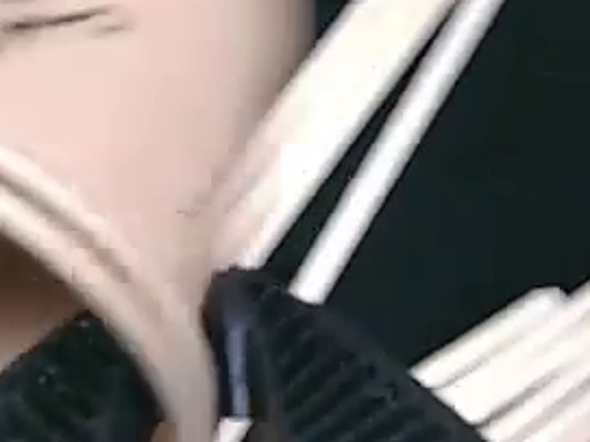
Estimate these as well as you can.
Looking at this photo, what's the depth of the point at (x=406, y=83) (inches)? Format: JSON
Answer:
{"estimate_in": 8.6}
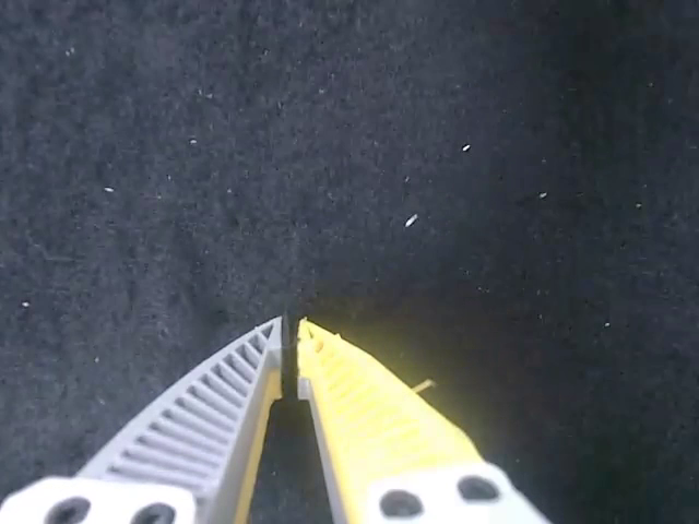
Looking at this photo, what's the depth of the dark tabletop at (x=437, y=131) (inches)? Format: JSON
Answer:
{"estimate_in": 5.2}
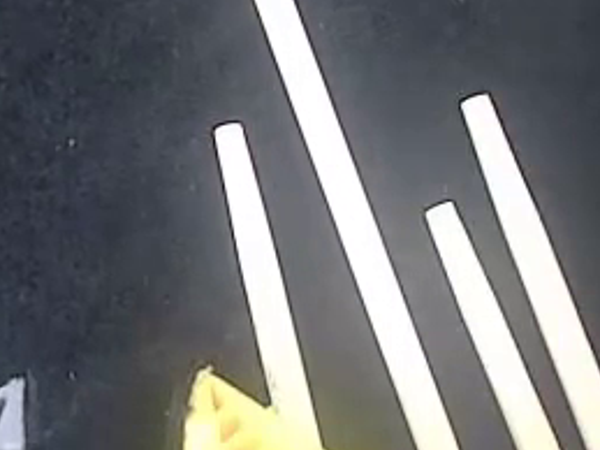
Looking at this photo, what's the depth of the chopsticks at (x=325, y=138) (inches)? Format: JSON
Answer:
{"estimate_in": 6.5}
